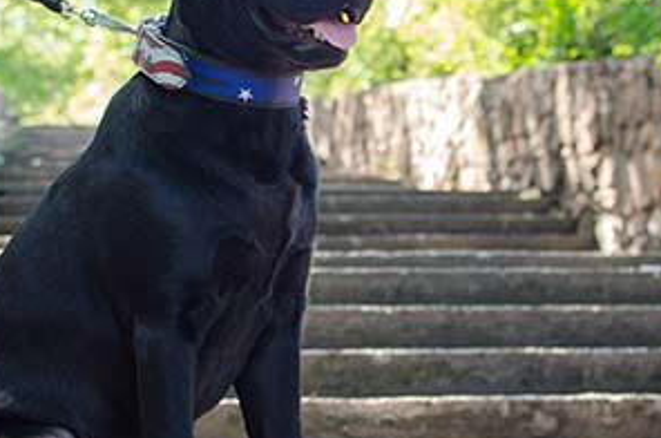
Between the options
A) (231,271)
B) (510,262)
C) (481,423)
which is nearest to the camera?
(231,271)

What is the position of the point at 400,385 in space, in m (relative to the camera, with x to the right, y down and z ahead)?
(0.30, 0.71, 8.77)

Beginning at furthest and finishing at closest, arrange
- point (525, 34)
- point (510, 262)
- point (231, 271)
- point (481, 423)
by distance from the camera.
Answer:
point (525, 34) → point (510, 262) → point (481, 423) → point (231, 271)

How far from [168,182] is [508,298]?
5893mm

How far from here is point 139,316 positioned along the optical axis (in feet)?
14.1

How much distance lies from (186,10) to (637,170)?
8743 millimetres

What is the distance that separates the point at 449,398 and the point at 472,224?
184 inches

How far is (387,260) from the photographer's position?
34.8 ft

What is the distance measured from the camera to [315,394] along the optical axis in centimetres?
869

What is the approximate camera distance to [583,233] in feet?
43.8

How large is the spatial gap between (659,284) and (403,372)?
192cm

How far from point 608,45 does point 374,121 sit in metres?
3.95

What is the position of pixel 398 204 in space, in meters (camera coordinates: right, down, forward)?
(0.45, -0.10, 13.54)

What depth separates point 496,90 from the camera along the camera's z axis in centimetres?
1517

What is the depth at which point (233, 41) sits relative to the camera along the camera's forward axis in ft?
14.4

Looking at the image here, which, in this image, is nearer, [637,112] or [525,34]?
[637,112]

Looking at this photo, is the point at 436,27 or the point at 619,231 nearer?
the point at 619,231

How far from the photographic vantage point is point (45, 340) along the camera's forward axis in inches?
174

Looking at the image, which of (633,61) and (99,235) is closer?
(99,235)

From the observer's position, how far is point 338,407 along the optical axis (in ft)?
26.9

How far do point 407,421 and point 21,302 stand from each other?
13.0 ft

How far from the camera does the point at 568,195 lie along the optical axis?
13.8m

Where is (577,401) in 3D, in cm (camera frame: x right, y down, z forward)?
(101, 74, 839)
